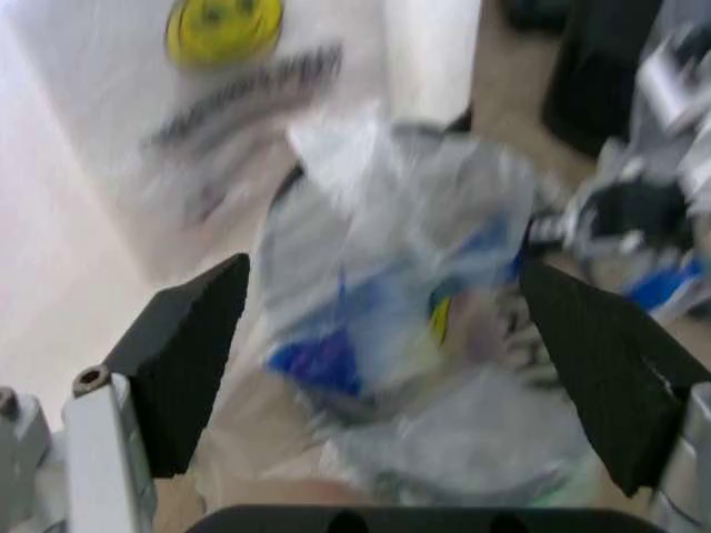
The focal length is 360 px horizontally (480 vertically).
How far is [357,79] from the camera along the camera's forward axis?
42.7 cm

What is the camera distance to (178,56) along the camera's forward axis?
13.78 inches

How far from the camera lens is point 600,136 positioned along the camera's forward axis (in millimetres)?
715

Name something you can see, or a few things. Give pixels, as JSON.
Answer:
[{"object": "bag", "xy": [411, 333]}]

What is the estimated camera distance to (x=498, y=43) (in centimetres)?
106.4

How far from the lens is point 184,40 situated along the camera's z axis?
1.145 feet

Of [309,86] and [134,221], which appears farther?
[309,86]

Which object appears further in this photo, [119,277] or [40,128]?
[119,277]

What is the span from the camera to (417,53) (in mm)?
619

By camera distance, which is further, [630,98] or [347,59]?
[630,98]

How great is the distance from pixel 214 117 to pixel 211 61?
0.143 feet

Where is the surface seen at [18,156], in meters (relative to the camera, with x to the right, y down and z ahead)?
(-0.308, -0.079, 0.329)

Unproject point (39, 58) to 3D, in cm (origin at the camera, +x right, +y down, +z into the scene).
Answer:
(-23.7, -12.1, 27.1)

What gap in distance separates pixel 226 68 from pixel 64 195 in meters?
0.192

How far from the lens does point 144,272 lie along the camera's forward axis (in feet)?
1.295

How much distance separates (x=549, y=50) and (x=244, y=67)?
38.06 inches

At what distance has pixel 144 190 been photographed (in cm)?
36.3

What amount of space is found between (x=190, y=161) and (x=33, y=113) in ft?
0.434
